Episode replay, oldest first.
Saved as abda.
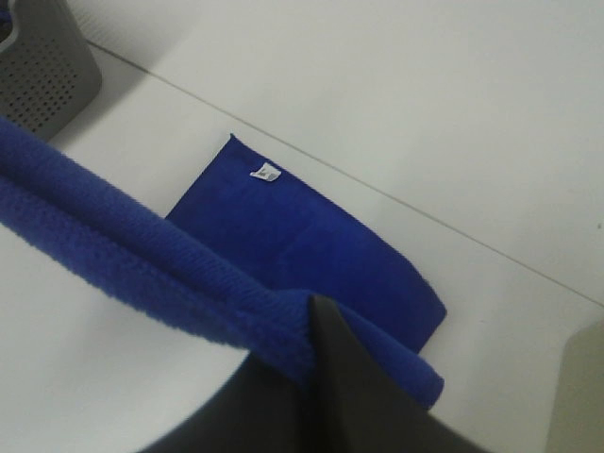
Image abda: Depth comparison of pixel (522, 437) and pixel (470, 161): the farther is pixel (470, 161).
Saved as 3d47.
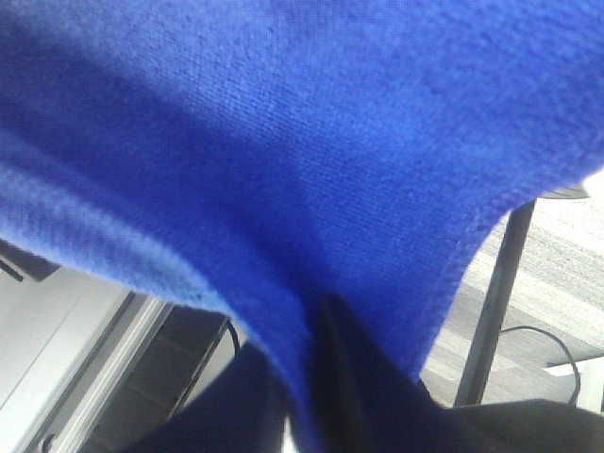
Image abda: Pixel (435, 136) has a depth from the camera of 52 cm.
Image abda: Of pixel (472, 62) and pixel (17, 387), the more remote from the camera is pixel (472, 62).
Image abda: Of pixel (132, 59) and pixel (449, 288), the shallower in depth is pixel (449, 288).
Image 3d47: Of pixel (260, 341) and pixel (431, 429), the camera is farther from pixel (260, 341).
